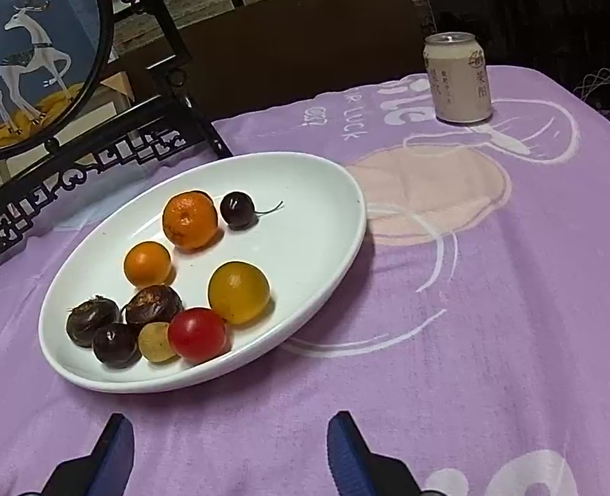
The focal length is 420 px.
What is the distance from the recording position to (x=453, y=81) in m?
0.386

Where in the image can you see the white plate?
(329, 272)

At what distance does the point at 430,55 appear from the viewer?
0.388 meters

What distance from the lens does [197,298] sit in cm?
28.8

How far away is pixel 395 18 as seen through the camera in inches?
37.97

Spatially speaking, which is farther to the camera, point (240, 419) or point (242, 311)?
point (242, 311)

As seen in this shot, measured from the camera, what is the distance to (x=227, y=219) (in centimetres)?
33.4

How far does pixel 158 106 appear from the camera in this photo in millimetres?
490

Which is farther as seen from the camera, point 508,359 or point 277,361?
point 277,361

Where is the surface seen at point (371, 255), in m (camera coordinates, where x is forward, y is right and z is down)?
(0.282, 0.045, 0.004)

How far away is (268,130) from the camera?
0.531m

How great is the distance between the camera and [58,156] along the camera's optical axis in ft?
1.518

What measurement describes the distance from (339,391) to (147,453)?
110 millimetres

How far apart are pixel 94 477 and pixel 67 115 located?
1.609ft

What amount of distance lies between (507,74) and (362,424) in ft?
1.677

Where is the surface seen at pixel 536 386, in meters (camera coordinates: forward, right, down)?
(0.173, 0.114, 0.060)

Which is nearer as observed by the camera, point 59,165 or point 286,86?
point 59,165

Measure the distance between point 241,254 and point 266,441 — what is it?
156 mm
